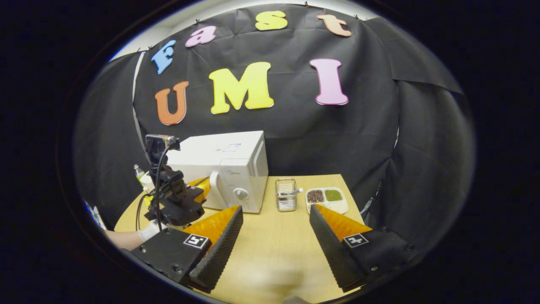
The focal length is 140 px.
Q1. Find the distance between the bare table at [270, 253] and the spot at [250, 70]. (Unit: mm) Just the number.
A1. 906

Q2. Which is more close to camera, the spot at [205, 185] or the spot at [333, 199]?
A2. spot at [205, 185]

Q3. distance camera the spot at [181, 218]
(Unit: mm) Just the number.
A3. 172

Q4. Any idea how far the spot at [181, 218] is from the spot at [297, 61] in mm? Just the number.
A4. 835

Q5. I want to know how far the bare table at [270, 253] is from the camera. (Unit: mm) Just the number.
A5. 296

Q6. How far is it from the spot at [205, 185] over to the spot at [289, 124] in mm? Just the number.
A6. 536

